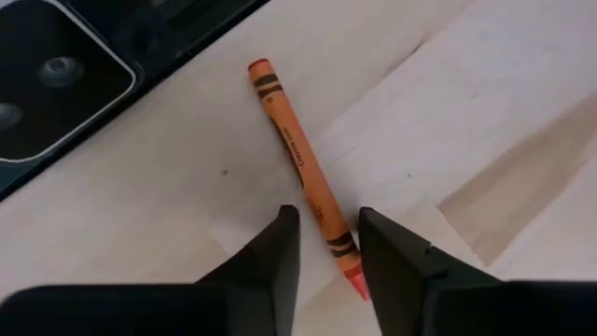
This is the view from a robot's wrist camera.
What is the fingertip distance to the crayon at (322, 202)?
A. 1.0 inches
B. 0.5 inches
B
